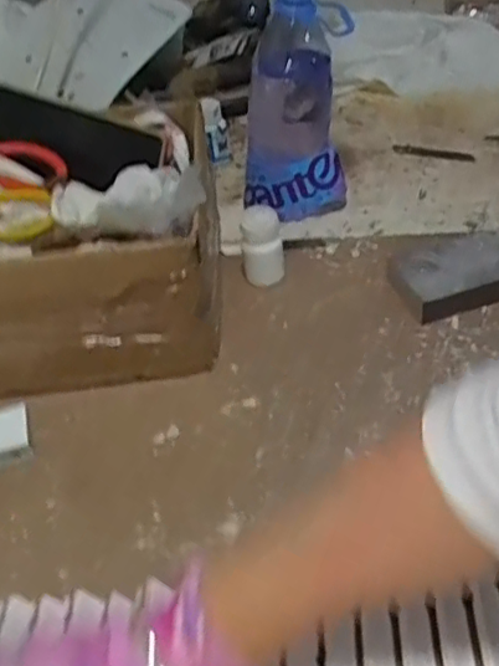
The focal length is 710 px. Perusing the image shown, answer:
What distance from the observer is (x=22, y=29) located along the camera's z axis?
1031mm

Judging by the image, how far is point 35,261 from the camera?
1.695 feet

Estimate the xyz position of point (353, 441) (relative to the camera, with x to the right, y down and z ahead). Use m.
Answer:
(0.076, 0.079, 0.512)

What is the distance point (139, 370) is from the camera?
1.911 ft

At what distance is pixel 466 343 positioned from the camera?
0.569 m

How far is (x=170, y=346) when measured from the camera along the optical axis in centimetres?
56.9

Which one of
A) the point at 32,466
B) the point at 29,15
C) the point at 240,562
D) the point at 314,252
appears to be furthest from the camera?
the point at 29,15

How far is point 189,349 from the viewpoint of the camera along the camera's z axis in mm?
573

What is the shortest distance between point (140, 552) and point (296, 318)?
26.3cm

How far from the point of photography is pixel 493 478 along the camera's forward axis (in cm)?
28.0

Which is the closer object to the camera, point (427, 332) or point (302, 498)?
point (302, 498)

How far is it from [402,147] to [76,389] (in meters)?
0.515

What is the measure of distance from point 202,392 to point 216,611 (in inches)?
7.38

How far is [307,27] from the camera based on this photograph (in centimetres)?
66.4

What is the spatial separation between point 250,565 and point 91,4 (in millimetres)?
813

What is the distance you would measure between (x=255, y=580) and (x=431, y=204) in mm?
474

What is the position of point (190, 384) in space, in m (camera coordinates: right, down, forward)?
(-0.048, 0.042, 0.576)

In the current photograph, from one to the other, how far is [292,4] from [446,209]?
0.258 m

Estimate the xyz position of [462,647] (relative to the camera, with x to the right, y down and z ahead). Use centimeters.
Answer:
(10.8, 16.0, 35.1)

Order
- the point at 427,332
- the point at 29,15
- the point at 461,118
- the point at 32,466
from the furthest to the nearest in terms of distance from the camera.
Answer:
the point at 29,15 → the point at 461,118 → the point at 427,332 → the point at 32,466

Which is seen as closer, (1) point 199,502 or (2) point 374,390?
(1) point 199,502

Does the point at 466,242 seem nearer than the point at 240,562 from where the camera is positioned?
No

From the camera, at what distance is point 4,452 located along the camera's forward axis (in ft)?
1.737
